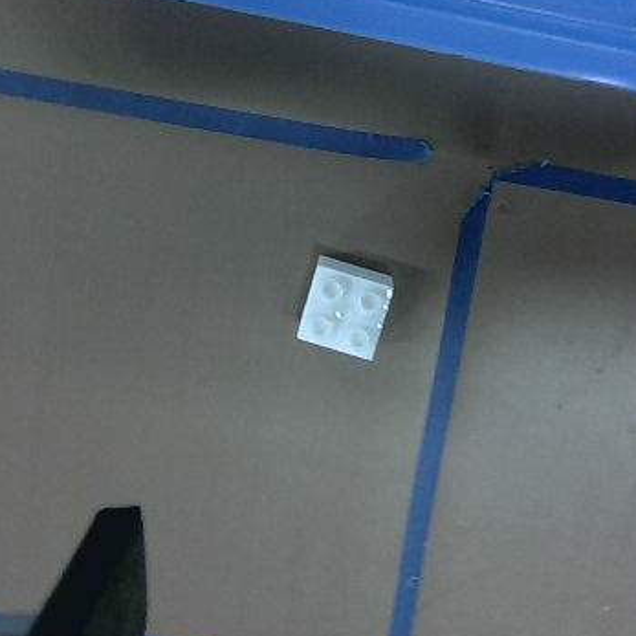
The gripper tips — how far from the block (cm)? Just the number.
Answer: 18.1
